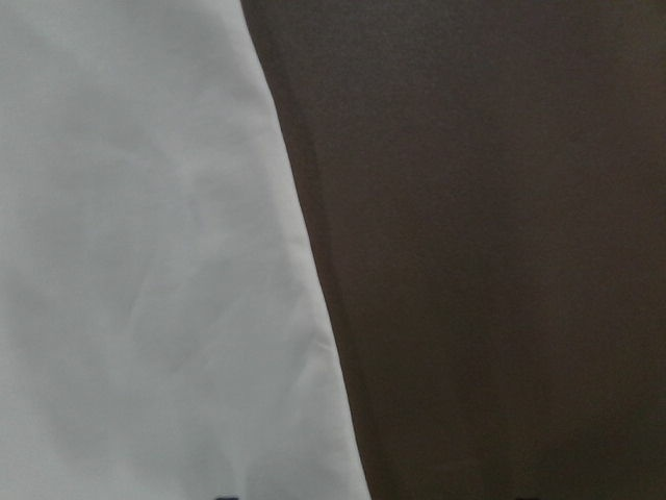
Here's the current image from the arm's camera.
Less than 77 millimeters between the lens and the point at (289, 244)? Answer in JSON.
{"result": false}
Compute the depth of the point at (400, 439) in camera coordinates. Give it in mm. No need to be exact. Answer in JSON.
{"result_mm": 148}
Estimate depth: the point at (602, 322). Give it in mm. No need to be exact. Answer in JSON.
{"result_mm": 150}
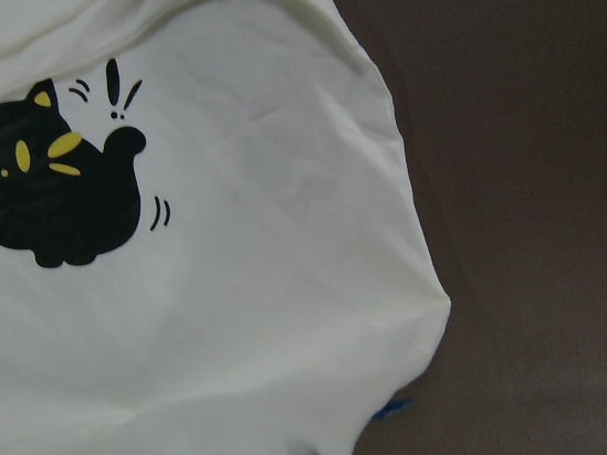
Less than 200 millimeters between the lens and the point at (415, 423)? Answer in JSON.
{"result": false}
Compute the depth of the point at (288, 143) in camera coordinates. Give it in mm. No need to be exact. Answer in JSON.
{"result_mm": 289}
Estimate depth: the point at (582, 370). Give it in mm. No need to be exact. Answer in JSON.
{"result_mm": 272}
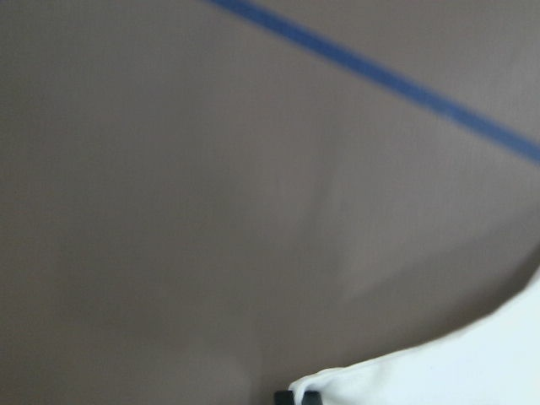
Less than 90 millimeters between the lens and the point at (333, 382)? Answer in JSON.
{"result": false}
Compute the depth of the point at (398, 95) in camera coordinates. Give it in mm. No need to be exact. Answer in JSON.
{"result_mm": 204}
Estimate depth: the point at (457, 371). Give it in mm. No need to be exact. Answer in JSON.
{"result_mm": 180}
